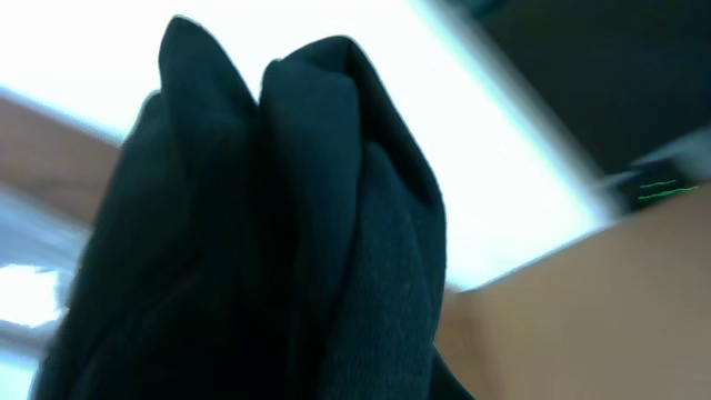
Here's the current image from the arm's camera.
The camera depth at the spot at (74, 177) is 394 millimeters.
The spot at (554, 333) sits 790 millimeters from the camera.
In terms of distance to the camera, between the spot at (589, 367) and the spot at (511, 80) the larger belongs to the spot at (589, 367).
Measured from the camera, the spot at (467, 239) is 770 millimeters away.
Relative to the camera, the spot at (594, 340) sits at a depth of 739 millimeters.
